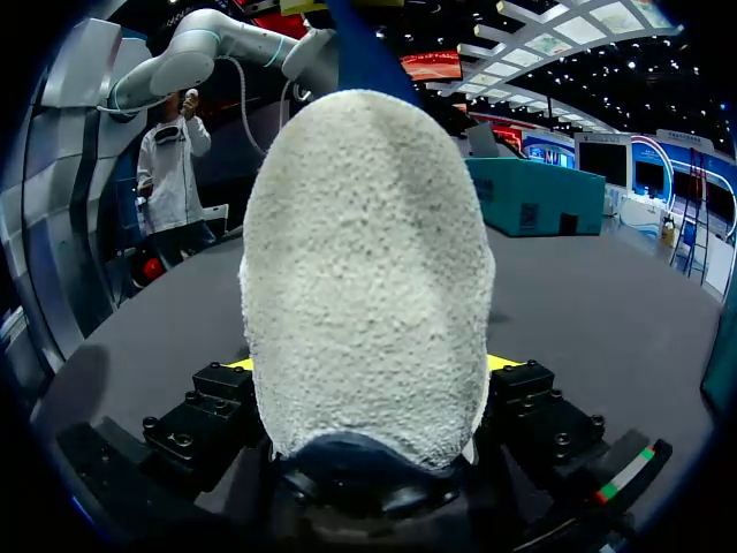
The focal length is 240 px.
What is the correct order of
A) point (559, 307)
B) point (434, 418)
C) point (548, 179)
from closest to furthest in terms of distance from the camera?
point (434, 418)
point (559, 307)
point (548, 179)

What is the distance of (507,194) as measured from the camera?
382 millimetres

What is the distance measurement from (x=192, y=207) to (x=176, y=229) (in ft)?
0.543

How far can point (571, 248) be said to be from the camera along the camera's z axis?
32.1cm

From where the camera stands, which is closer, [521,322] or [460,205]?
[460,205]

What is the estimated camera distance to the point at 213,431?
44 millimetres

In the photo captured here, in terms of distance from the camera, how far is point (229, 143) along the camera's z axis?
218.3cm

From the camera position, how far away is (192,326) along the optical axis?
7.14 inches

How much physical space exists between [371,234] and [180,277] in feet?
1.279

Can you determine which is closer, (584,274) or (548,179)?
(584,274)

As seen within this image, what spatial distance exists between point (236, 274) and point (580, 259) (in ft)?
1.643

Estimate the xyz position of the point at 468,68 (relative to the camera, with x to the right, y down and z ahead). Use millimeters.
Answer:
(2290, -4768, 4168)

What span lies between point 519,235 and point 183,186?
1.570 metres

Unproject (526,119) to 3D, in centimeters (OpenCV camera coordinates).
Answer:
(408.6, -389.2, 471.2)

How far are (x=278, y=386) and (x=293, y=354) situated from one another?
11 mm

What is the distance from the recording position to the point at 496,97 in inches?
182.63

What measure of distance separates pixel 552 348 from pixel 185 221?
1576 mm

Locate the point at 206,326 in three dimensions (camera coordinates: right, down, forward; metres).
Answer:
(-0.154, 0.057, 0.182)

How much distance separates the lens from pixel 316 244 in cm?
5.0

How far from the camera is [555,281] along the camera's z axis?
0.741 feet

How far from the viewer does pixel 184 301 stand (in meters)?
0.226

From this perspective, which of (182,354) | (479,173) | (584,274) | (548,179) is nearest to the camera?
(182,354)

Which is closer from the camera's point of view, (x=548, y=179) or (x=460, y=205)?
(x=460, y=205)
